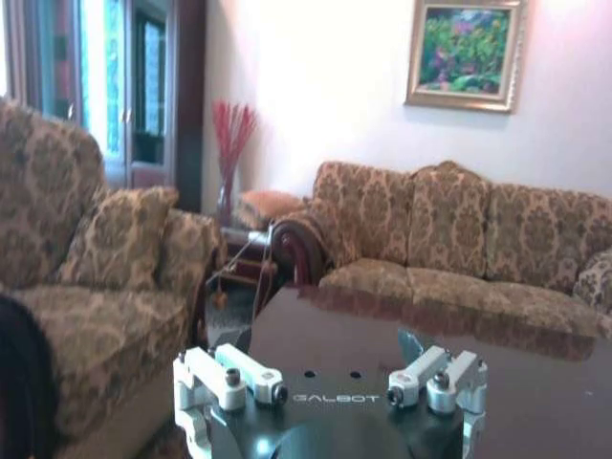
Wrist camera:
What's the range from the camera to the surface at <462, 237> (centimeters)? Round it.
224 cm
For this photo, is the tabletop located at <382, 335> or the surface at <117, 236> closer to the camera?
The tabletop located at <382, 335>
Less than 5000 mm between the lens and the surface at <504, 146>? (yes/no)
Yes
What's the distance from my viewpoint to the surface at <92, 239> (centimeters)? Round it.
137 cm
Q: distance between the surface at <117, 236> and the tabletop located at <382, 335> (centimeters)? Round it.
116 cm
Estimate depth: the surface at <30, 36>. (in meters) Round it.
2.81 m
